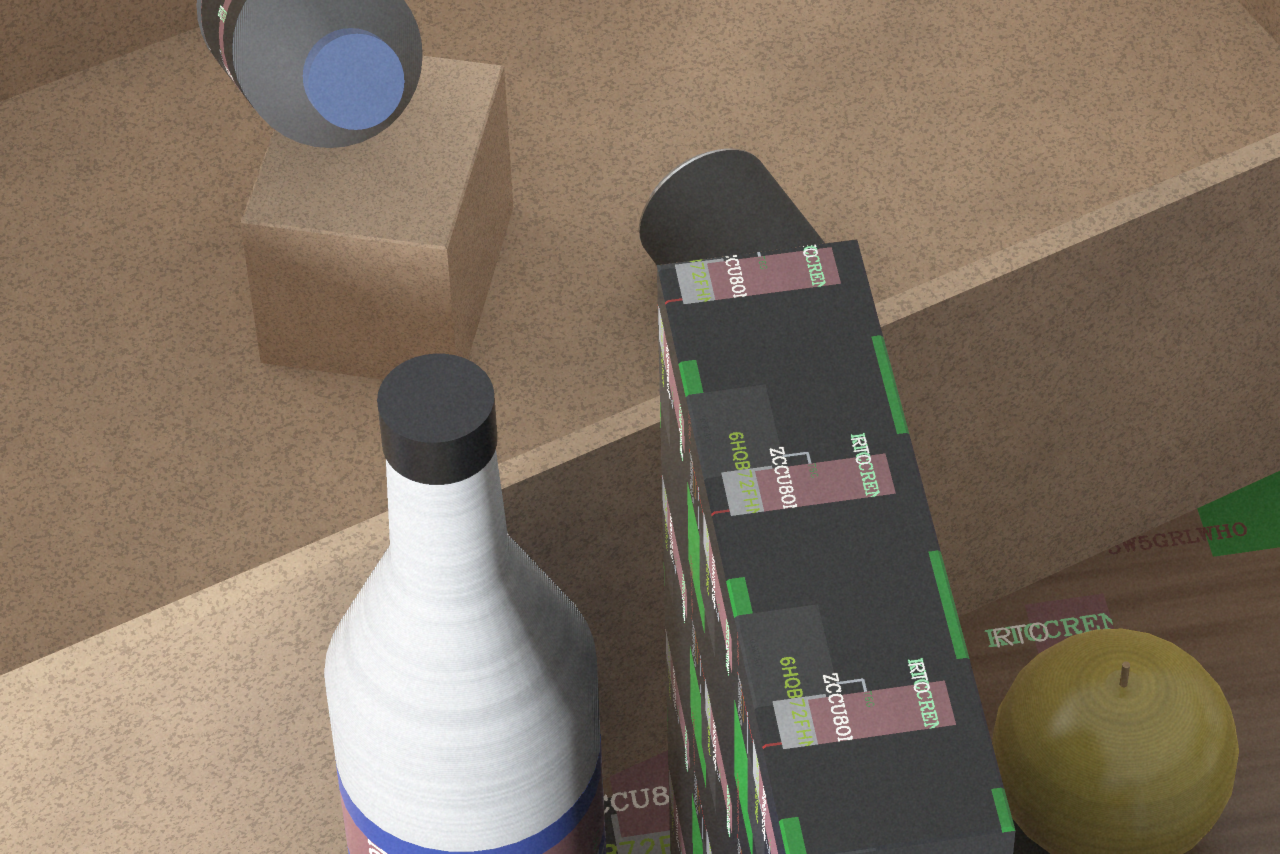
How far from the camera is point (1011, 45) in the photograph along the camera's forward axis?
146.9 centimetres

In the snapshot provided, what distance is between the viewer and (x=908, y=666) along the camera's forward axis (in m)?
0.916

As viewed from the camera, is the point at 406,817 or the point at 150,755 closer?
the point at 406,817

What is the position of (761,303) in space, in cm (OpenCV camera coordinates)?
(3.2, -3.2, 99.2)

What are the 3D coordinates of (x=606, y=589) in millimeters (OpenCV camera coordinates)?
(-10, 51, 1178)

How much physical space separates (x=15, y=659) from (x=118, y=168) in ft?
0.759

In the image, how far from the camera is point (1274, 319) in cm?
126.2

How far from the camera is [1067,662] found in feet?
3.927

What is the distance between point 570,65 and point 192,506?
25.3cm

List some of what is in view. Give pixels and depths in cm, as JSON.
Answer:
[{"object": "box", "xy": [383, 231], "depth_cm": 130.8}]

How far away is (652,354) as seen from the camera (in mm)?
1370

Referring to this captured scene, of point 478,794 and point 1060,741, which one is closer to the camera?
point 478,794

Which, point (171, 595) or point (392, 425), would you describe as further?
point (171, 595)

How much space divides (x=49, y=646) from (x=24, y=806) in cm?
18.7

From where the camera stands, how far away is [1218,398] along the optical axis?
1279mm

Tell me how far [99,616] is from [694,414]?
39.1cm

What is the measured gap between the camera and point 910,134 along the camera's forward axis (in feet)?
4.721

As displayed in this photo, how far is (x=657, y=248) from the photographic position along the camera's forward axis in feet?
4.469
